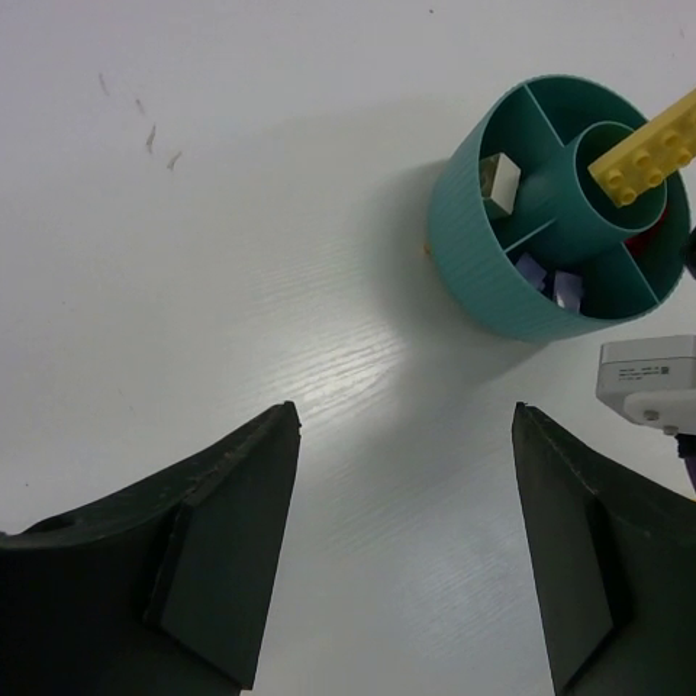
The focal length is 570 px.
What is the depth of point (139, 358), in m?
0.30
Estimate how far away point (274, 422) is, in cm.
13.2
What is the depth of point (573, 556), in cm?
9.3
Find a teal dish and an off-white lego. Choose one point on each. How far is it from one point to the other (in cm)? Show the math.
Teal dish: pixel (474, 247), depth ≈ 31.0 cm
Off-white lego: pixel (503, 179), depth ≈ 33.0 cm
Difference across the image ≈ 4.7 cm
Depth difference = 33.0 - 31.0 = 2.0 cm
Total distance = sqrt(difference across the image^2 + depth difference^2) = sqrt(4.7^2 + 2.0^2) = 5.1 cm
